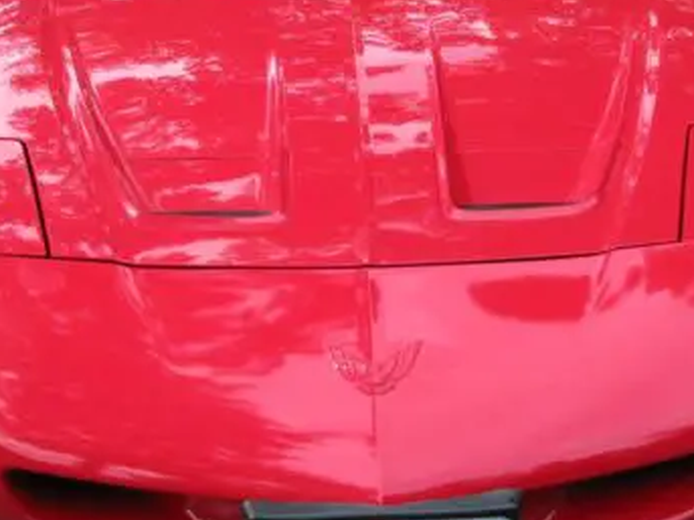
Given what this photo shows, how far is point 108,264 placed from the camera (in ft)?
6.24

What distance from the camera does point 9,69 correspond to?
7.92 feet

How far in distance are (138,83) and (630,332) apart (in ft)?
3.34

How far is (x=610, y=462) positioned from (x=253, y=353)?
0.50m

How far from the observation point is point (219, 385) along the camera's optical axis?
5.70 feet

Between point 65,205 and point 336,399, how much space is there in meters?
0.59

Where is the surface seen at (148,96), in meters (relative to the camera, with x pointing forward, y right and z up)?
(2.27, -0.35, 0.29)

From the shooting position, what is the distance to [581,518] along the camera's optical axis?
1.77 m

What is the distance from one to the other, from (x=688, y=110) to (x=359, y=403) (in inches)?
35.4

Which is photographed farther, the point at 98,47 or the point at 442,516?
the point at 98,47

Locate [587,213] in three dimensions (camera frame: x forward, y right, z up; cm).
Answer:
(196, 37, 7)

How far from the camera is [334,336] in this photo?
1.78 meters

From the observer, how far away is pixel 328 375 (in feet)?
5.70

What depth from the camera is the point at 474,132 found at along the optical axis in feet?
7.09

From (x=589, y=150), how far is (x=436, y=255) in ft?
1.25

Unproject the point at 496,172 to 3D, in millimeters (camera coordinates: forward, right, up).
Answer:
(2059, 240, 140)

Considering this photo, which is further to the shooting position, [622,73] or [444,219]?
[622,73]

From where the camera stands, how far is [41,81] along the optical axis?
2.35 metres

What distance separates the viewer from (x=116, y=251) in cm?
192

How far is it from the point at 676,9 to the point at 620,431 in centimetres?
125

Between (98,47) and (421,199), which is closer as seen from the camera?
(421,199)

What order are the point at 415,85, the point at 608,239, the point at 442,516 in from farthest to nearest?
the point at 415,85 > the point at 608,239 > the point at 442,516

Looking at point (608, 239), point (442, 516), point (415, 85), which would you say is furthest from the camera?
point (415, 85)
